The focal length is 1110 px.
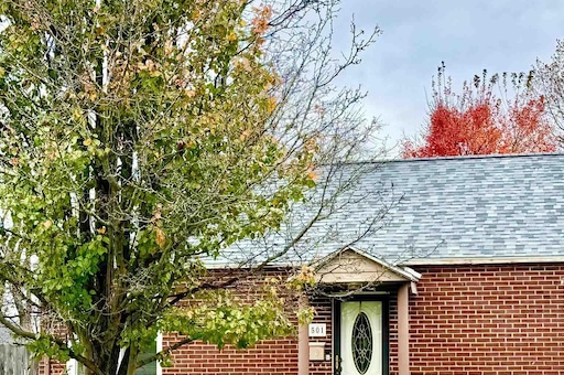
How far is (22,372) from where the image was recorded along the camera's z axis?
60.9ft

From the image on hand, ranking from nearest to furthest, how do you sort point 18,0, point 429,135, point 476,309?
1. point 18,0
2. point 476,309
3. point 429,135

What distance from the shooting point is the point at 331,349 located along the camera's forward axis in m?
18.3

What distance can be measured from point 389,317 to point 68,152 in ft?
30.7

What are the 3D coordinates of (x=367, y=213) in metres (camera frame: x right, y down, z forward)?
(1.51, 0.46, 19.62)

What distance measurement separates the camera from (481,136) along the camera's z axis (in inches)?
1560

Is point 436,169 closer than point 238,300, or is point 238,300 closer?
point 238,300

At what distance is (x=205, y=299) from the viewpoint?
12198 mm

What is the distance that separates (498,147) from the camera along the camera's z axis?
3928 centimetres

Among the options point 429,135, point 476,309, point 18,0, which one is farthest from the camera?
point 429,135

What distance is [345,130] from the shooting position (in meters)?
12.1

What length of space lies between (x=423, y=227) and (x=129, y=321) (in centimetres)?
868

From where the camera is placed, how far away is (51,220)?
10.2m

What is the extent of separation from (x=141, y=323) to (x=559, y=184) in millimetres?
10339

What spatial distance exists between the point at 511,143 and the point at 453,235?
21.9 meters

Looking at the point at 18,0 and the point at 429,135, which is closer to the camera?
the point at 18,0

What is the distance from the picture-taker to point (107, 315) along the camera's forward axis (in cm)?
1118

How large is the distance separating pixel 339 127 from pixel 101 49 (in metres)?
2.74

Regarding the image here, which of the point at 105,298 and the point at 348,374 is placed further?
the point at 348,374

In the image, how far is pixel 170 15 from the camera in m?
11.1

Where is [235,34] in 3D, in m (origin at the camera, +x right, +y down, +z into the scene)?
(-0.46, -1.50, 11.00)

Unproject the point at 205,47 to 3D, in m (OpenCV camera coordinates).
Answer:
(-0.75, -1.38, 11.02)

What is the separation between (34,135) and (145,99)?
1.13 metres
